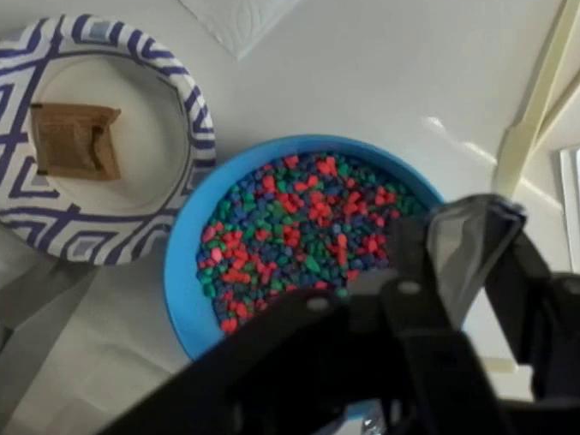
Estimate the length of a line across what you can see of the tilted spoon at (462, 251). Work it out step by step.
Physical span ≈ 1.8 cm
Opposite edges: (428, 230), (491, 269)
Span in pixels = √((491 − 428)² + (269 − 230)²) = 74 px
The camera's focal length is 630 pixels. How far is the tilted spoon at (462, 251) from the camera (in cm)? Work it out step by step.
Distance from the camera = focal length × physical span / span in pixels = 630 × 1.8 / 74 = 15.3 cm
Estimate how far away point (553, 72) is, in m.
0.383
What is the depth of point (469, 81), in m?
0.389
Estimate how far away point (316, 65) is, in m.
0.391
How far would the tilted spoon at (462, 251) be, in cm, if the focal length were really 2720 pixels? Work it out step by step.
Distance from the camera = focal length × physical span / span in pixels = 2720 × 1.8 / 74 = 66.2 cm
